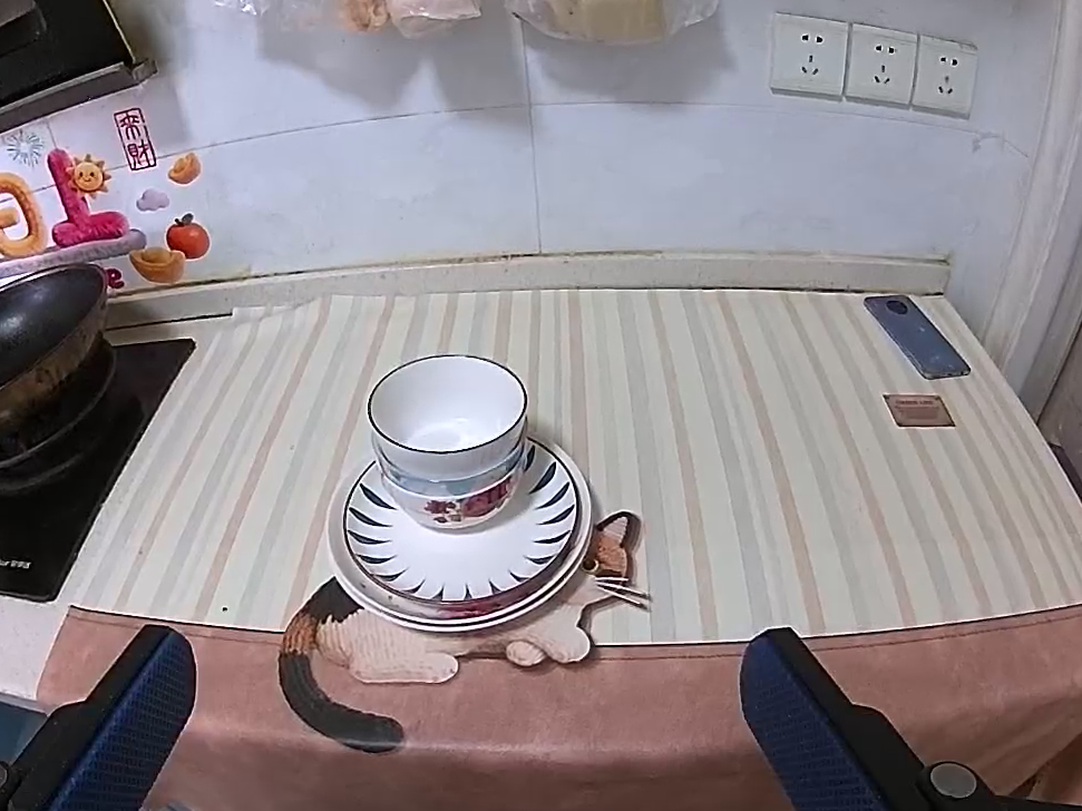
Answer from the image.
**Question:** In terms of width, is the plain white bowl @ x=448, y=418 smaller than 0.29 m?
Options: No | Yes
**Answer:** Yes

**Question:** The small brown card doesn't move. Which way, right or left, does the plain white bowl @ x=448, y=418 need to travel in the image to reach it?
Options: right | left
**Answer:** right

